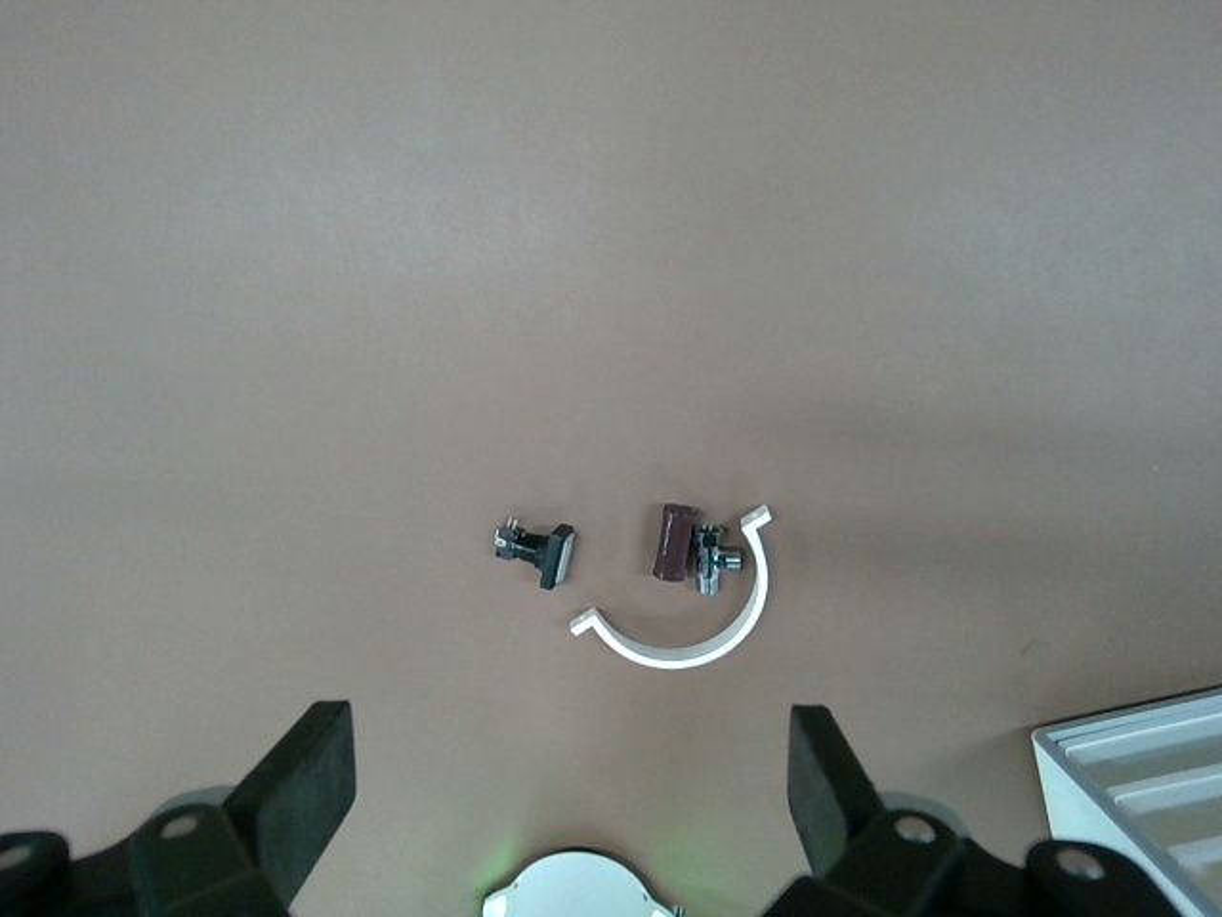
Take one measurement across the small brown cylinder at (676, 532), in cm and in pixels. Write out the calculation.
Actual size ~ 6.7 cm
Endpoints: (666, 581), (682, 504)
Apparent size = sqrt((682 - 666)**2 + (581 - 504)**2) = 79 px
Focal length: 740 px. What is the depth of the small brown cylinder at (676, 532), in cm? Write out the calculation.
Depth = focal length * actual size / apparent size = 740 * 6.7 / 79 = 62.8 cm
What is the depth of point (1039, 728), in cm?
66.3
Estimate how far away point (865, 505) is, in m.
0.631
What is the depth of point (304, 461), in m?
0.644
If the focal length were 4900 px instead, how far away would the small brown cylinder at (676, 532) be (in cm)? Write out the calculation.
Depth = focal length * actual size / apparent size = 4900 * 6.7 / 79 = 415.6 cm
